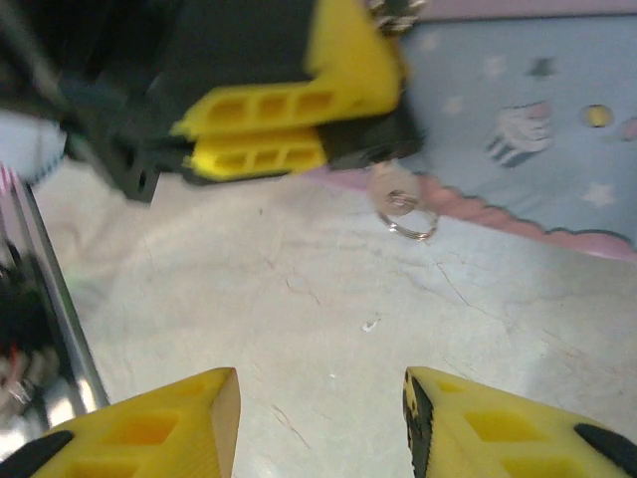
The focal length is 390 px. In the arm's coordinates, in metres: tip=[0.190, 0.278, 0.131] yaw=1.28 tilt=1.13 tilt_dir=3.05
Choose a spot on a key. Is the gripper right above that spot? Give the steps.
Key: pixel (389, 187)
Spot straight below the gripper: (420, 455)
Gap right in the picture ~ 0.024 m, ignoring height (the point only appears left of the landing spot because of the viewpoint)
Gap up in the picture ~ 0.060 m
Picture right, in the arm's axes = (cos(yaw), sin(yaw)) = (cos(1.28), sin(1.28)) = (0.287, 0.958)
Picture up, in the arm's axes = (-sin(yaw), cos(yaw)) = (-0.958, 0.287)
Move = gap right * picture right + gap up * picture up = 0.024 * (0.287, 0.958) + 0.060 * (-0.958, 0.287) = (-0.051, 0.040) m
Target = tip + move = (0.190, 0.278) + (-0.051, 0.040) = (0.139, 0.318) m
Length of the move = sqrt((-0.051)**2 + 0.040**2) = 0.065 m
Lined up (within 0.02 m)? 0.065 >= 0.02, so no
